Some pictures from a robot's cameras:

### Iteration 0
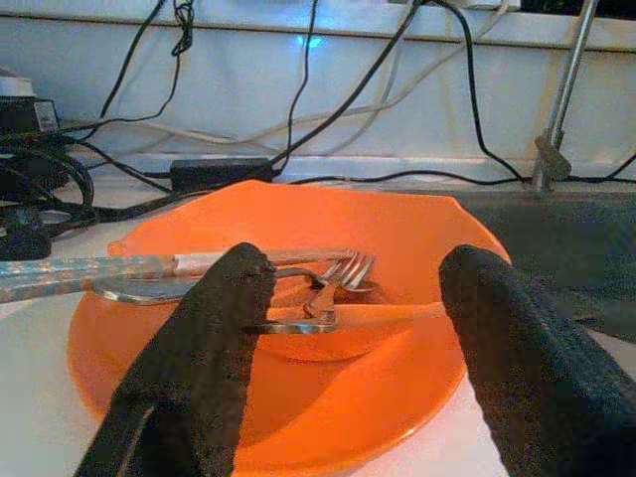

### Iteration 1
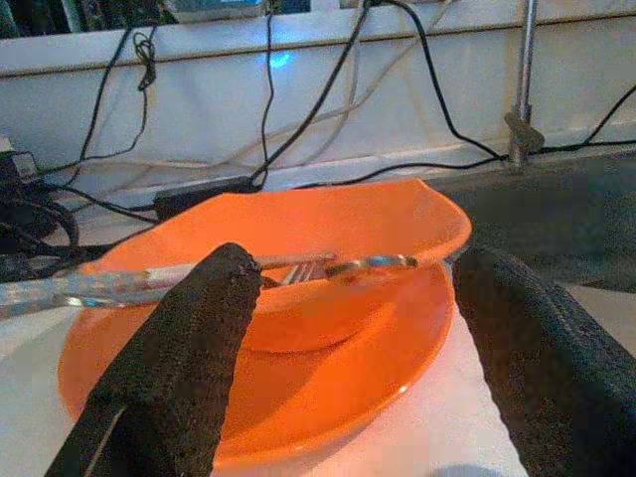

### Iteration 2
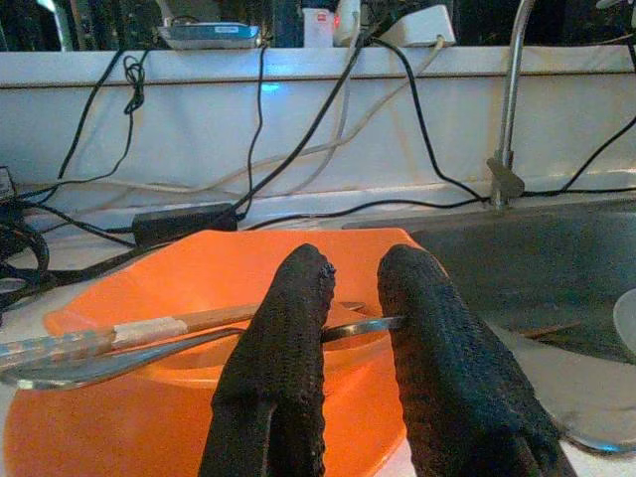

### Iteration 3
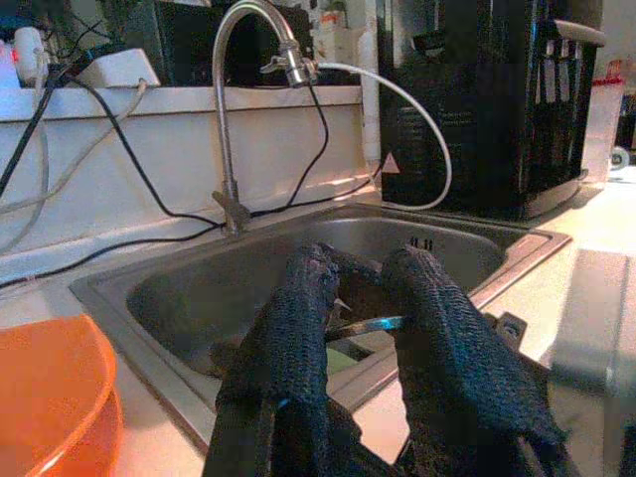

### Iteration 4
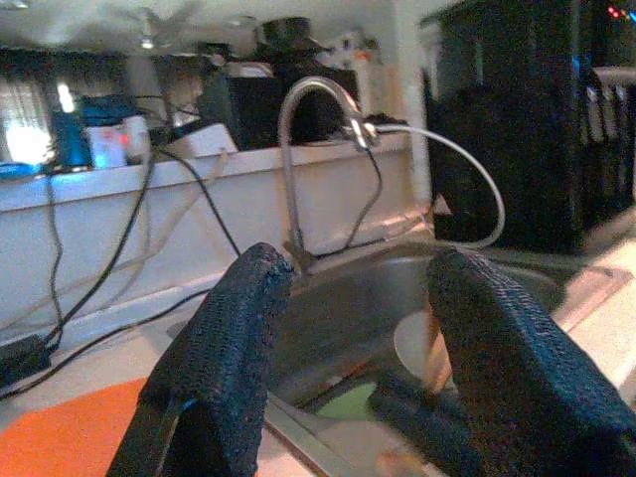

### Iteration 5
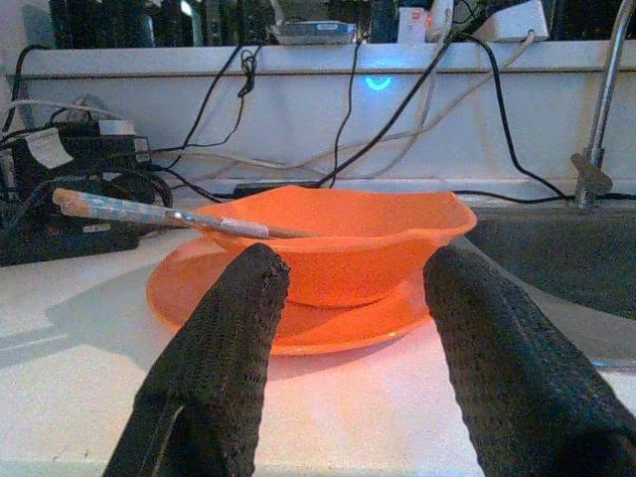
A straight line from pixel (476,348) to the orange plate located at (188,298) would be 214 mm long.
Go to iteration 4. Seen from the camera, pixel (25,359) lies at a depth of 483 mm.
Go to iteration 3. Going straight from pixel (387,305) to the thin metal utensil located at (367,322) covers 13 mm.
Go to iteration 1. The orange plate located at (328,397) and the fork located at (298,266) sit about 95 mm from each other.
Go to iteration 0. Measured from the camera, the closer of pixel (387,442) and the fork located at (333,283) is pixel (387,442).
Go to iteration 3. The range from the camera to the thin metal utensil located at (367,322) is 82 mm.
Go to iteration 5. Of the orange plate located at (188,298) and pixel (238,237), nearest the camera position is pixel (238,237).
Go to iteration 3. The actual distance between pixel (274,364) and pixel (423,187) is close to 709 mm.
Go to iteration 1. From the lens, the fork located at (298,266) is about 252 mm away.
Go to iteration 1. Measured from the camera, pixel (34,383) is 218 mm away.
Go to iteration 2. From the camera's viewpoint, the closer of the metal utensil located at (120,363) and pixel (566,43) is the metal utensil located at (120,363).
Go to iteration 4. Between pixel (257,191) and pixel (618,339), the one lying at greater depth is pixel (257,191).
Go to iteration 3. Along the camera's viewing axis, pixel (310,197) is 843 mm out.
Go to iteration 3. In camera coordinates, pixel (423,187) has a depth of 736 mm.
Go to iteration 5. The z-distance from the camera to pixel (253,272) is 89 mm.
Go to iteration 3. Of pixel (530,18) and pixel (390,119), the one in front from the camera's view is pixel (530,18).
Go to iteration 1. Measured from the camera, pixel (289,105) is 555 mm away.
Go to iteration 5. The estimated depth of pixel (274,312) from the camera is 95 mm.
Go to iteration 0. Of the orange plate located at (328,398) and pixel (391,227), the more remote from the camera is pixel (391,227).
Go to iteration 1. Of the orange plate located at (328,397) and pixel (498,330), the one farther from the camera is the orange plate located at (328,397).
